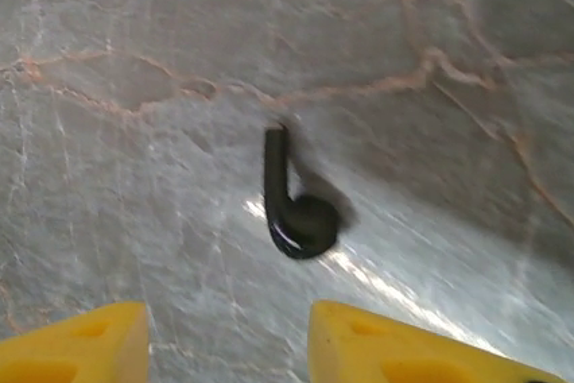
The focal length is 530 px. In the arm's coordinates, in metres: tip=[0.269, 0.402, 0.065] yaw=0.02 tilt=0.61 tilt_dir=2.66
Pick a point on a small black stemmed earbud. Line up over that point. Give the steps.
Small black stemmed earbud: at (298, 212)
Going straight down, the gripper lands at: (307, 253)
Error right in the picture ≈ -0.004 m
Error up in the picture ≈ 0.009 m
Picture right, in the arm's axes = (cos(yaw), sin(yaw)) = (cos(0.02), sin(0.02)) = (1.000, 0.020)
Picture up, in the arm's axes = (-sin(yaw), cos(yaw)) = (-0.020, 1.000)
Move = error right · picture right + error up · picture up = -0.004 · (1.000, 0.020) + 0.009 · (-0.020, 1.000) = (-0.004, 0.009) m
New position = tip + move = (0.269, 0.402) + (-0.004, 0.009) = (0.265, 0.411) m
Distance to move = √((-0.004)² + 0.009²) = 0.010 m
Lined up already (within 0.02 m)? 0.010 < 0.02, so yes
